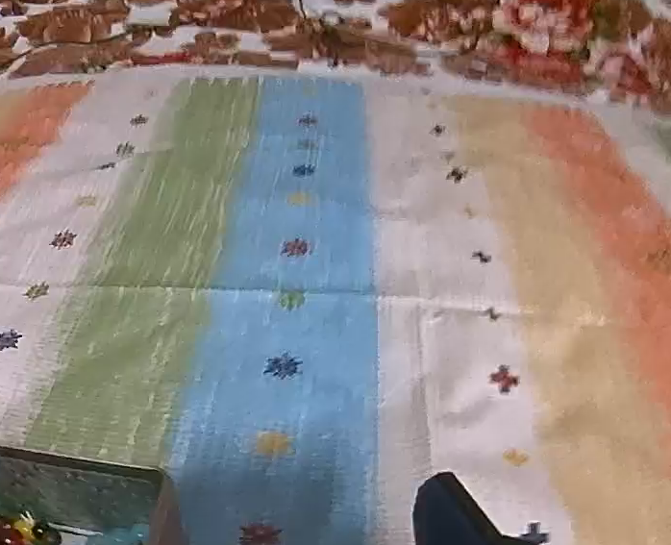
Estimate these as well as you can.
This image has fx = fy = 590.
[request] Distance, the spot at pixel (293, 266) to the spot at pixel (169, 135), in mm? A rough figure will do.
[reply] approximately 254 mm
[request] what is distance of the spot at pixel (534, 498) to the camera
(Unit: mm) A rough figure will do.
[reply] approximately 293 mm
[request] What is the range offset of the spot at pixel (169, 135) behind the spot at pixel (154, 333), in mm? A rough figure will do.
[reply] approximately 217 mm
